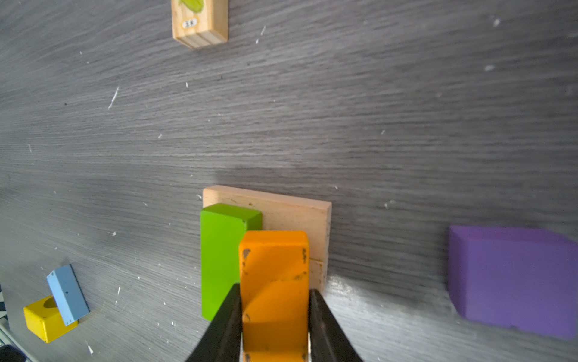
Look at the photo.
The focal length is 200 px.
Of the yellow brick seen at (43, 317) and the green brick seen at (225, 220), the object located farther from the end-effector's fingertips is the yellow brick.
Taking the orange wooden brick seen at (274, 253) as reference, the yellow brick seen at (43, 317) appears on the left side in the photo.
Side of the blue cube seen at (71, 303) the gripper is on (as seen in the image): right
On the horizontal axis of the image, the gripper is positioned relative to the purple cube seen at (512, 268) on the left.
